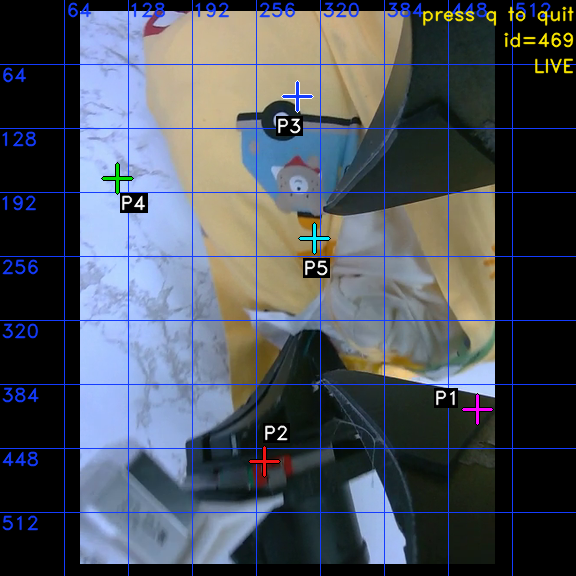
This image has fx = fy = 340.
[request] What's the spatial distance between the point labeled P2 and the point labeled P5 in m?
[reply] 0.113 meters.
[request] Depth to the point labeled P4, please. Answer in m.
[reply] 0.286 meters.
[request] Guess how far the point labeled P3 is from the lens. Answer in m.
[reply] 0.171 meters.
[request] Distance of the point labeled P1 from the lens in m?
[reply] 0.101 meters.
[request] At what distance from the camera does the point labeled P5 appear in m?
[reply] 0.187 meters.
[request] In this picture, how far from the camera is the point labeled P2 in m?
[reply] 0.138 meters.
